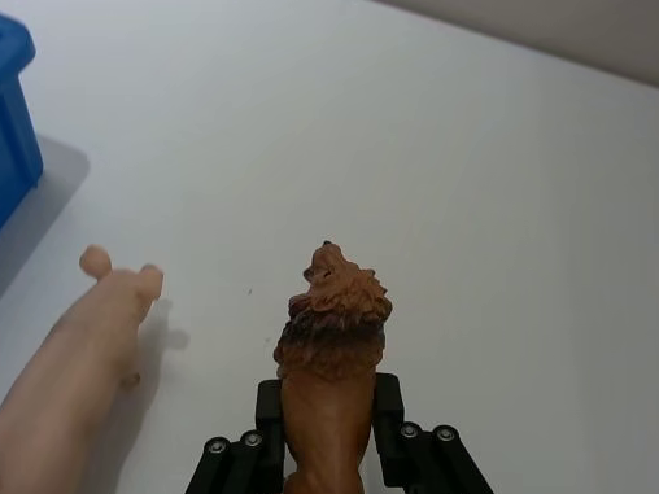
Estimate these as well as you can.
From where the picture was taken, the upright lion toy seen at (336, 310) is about 0.16m away.
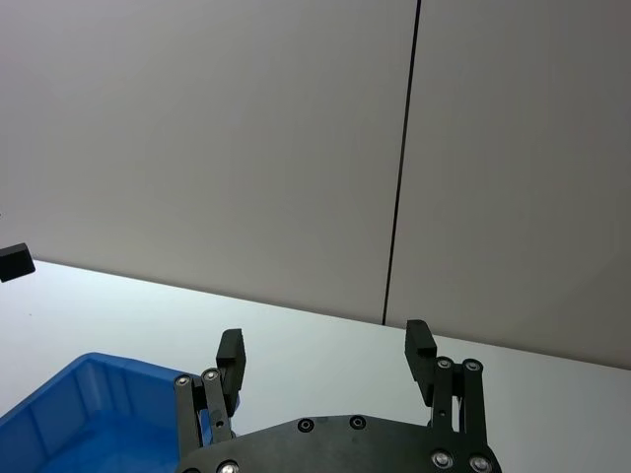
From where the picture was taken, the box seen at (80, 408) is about 0.39m away.
